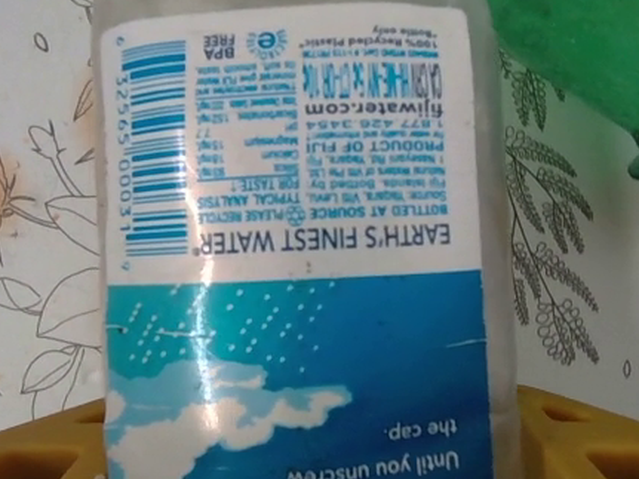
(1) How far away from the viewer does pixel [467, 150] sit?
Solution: 6 centimeters
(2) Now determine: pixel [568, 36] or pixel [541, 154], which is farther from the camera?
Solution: pixel [541, 154]
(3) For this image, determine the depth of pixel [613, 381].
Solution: 12 centimeters
